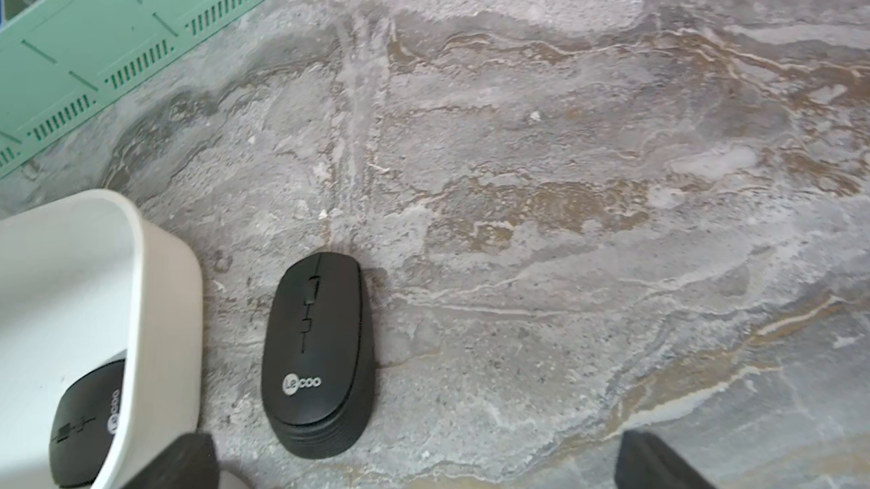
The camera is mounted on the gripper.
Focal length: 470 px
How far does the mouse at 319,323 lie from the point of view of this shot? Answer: It's 24.7 centimetres away.
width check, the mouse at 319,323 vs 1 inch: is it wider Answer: Yes
